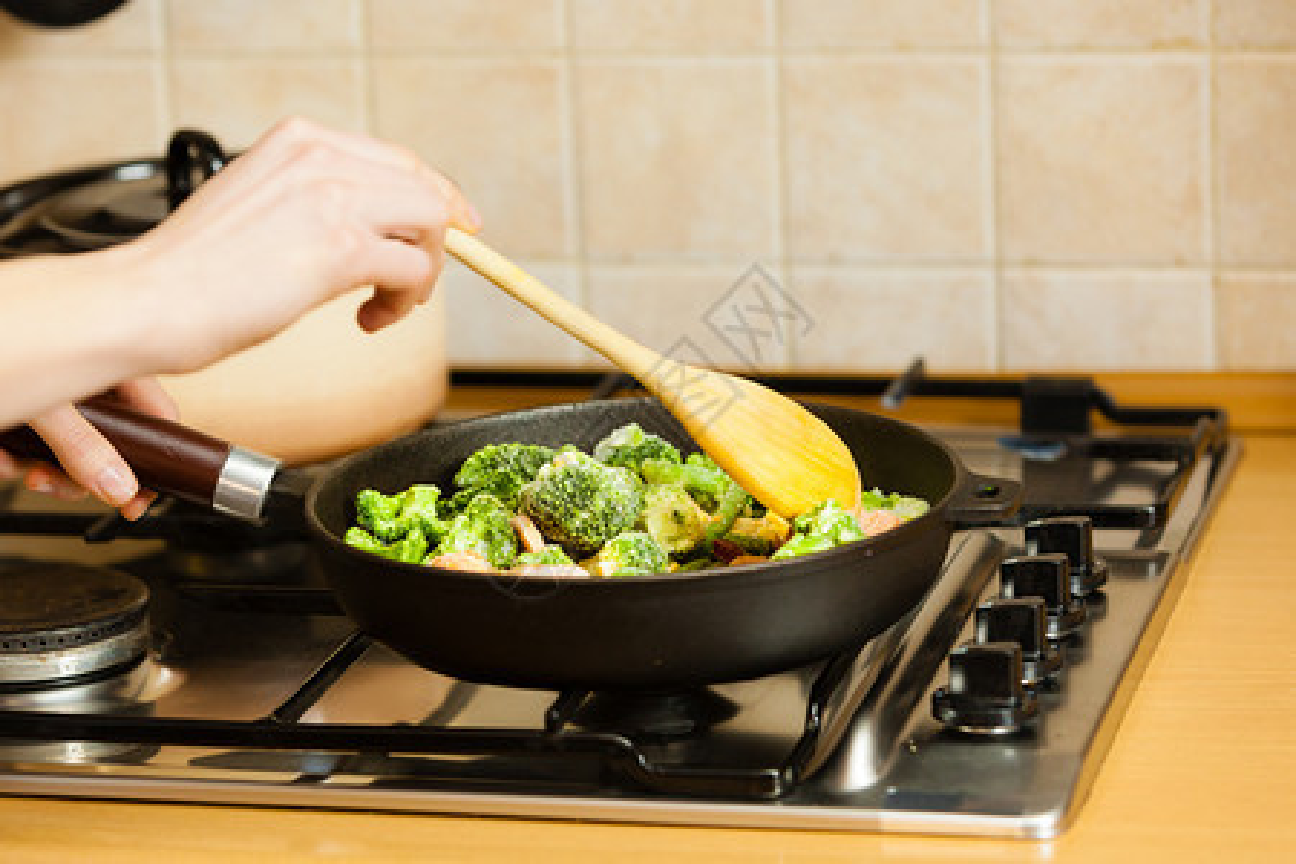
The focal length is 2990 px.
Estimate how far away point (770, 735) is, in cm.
115.4
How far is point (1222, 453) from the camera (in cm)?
151.5
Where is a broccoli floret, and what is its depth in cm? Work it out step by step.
Pixel: (583, 502)
Opposite edges: (519, 499), (640, 502)
Size in the image = √((640 - 519)² + (502 - 499)²) = 121 px
Real size ≈ 5.0 cm
Depth = focal length × real size / size in the image = 2990 × 5.0 / 121 = 123.6 cm
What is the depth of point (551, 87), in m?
1.656
